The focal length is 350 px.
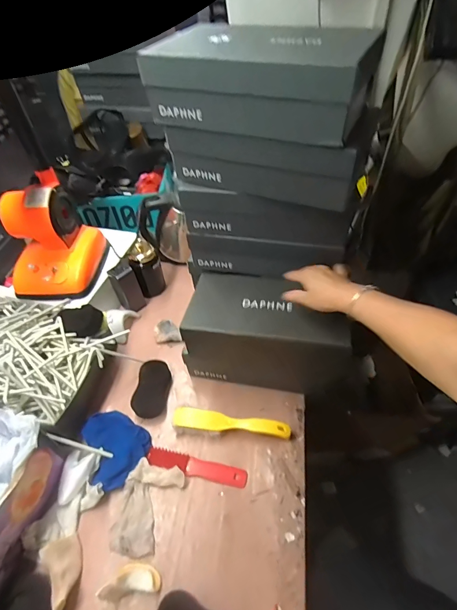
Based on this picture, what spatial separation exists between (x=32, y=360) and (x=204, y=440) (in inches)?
14.68

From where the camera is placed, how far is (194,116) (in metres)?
0.51

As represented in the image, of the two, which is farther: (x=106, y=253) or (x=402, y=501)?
(x=402, y=501)

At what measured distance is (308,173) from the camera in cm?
50.1

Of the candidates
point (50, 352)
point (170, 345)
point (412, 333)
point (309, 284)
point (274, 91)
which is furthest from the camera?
point (170, 345)

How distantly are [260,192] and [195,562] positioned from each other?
605 millimetres

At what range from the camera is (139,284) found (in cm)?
90.0

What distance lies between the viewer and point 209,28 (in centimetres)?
52.4

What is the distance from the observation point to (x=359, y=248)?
2.948 ft

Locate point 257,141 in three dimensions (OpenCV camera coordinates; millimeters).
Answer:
(43, -239, 510)

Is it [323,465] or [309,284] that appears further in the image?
[323,465]

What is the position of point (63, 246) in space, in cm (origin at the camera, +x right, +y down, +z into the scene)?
(-37.9, -13.5, 79.9)

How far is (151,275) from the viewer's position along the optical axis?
91.7 cm

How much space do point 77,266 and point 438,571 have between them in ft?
4.36

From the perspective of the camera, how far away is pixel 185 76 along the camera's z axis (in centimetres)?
48.2

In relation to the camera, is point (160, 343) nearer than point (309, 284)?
No

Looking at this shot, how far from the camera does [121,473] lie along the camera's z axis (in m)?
0.65

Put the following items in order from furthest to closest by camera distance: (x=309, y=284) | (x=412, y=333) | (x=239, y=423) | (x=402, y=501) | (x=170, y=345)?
(x=402, y=501) > (x=170, y=345) > (x=239, y=423) > (x=309, y=284) > (x=412, y=333)

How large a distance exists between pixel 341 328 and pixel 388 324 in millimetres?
167

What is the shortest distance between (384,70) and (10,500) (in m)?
1.03

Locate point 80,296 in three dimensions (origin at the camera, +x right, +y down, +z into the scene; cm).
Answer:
(-34.9, -2.1, 82.4)

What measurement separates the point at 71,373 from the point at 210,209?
1.399 feet

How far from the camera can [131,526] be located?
1.947ft
